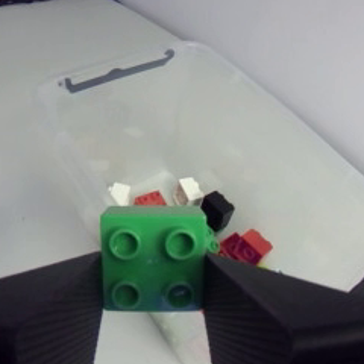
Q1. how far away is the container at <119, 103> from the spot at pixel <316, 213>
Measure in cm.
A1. 21.5 cm

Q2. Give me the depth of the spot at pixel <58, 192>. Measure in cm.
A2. 40.9 cm

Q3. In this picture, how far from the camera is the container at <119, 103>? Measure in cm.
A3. 33.0 cm

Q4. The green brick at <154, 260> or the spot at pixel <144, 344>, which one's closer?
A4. the green brick at <154, 260>

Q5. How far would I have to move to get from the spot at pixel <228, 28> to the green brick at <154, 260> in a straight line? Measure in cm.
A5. 60.6 cm

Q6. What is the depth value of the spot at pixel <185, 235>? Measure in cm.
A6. 9.8 cm

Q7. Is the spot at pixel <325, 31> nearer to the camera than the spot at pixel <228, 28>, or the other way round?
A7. the spot at pixel <325, 31>

